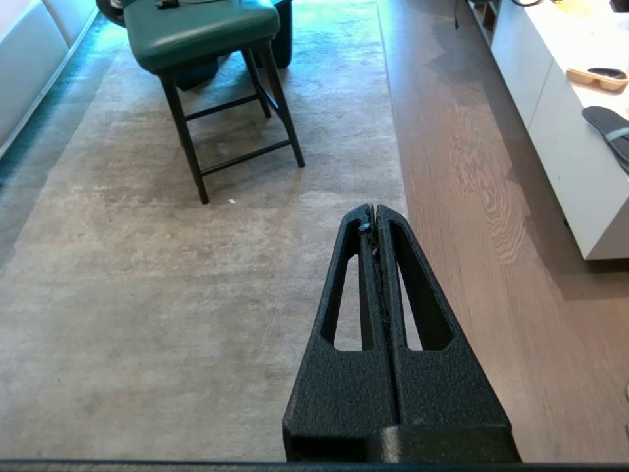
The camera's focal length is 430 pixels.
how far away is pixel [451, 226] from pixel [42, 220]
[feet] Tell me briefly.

I get 5.0 feet.

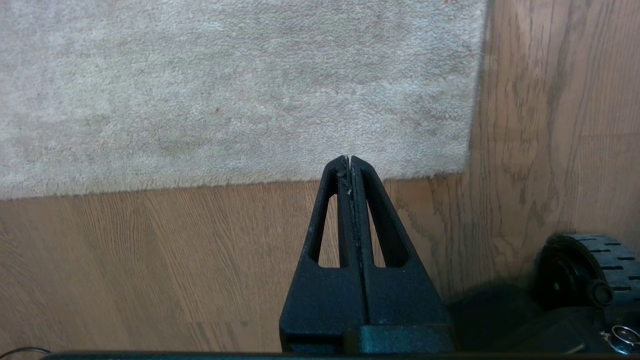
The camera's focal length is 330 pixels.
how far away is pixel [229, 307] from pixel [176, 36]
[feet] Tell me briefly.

I get 1.5 feet.

